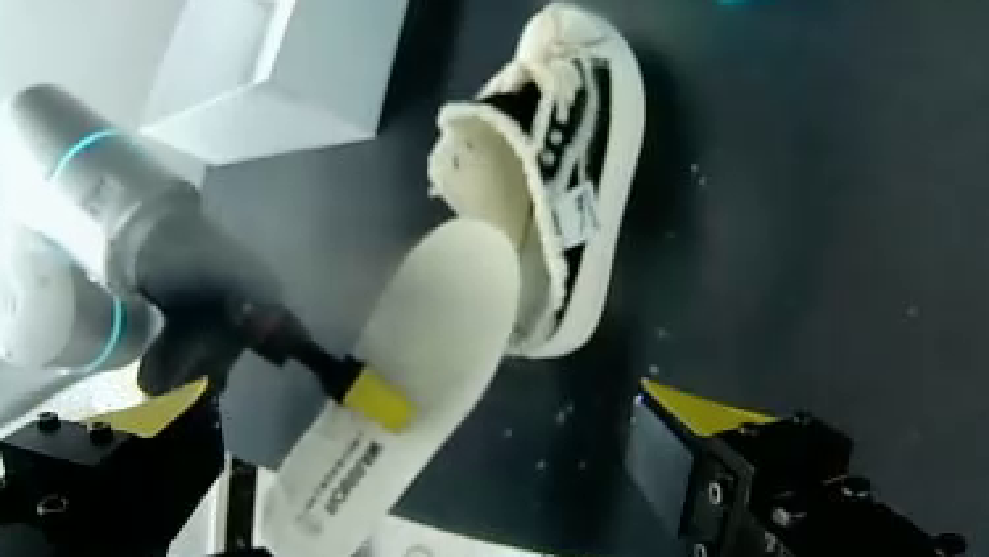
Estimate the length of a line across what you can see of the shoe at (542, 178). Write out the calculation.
Actual size ≈ 13.6 cm
Edge pixels: (430, 153), (625, 198)
Size in pixels = sqrt((625 - 430)^2 + (198 - 153)^2) = 200 px
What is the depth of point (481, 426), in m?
0.395
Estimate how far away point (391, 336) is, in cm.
33.2
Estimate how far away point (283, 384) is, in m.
0.564
